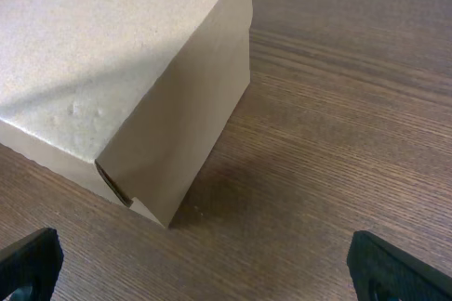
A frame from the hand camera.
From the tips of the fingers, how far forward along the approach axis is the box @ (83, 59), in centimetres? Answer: 6.6 centimetres
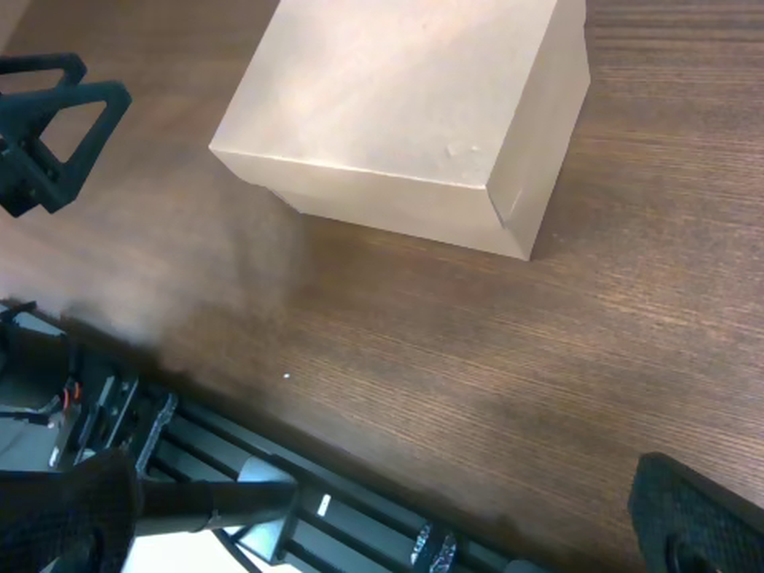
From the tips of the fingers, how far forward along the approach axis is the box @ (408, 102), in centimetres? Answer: 21.4 centimetres
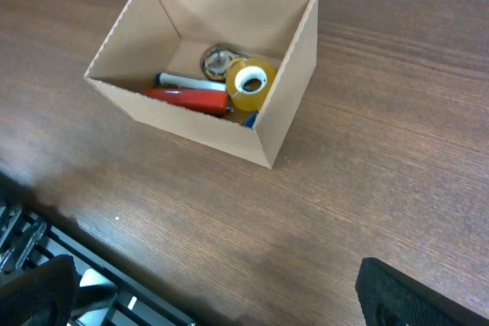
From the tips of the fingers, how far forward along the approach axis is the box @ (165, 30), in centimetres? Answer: 33.0 centimetres
